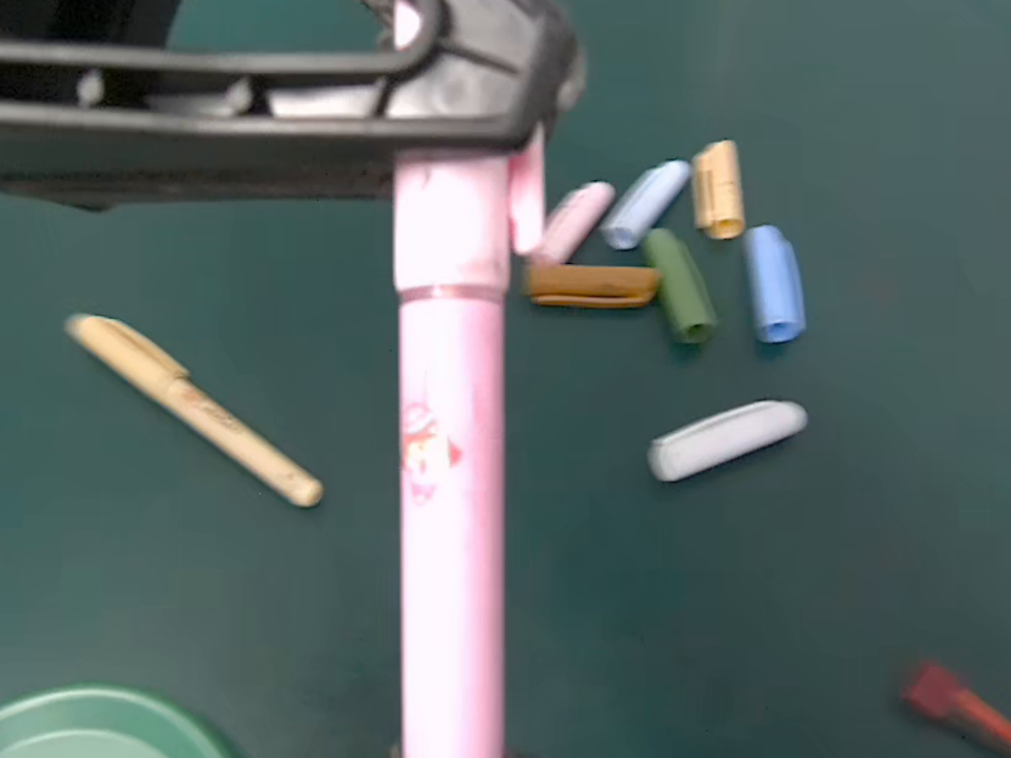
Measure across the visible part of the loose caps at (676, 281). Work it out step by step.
Real size: about 5.7 cm
Edge pixels: (656, 229), (702, 343)
Size in pixels = sqrt((702 - 656)^2 + (343 - 229)^2) = 123 px
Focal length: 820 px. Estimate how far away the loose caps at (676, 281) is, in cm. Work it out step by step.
Depth = focal length * real size / size in pixels = 820 * 5.7 / 123 = 38.0 cm
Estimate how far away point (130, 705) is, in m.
0.158
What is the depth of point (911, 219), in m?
0.396
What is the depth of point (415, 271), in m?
0.087
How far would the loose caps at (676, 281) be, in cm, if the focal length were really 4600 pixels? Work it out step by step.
Depth = focal length * real size / size in pixels = 4600 * 5.7 / 123 = 213.2 cm
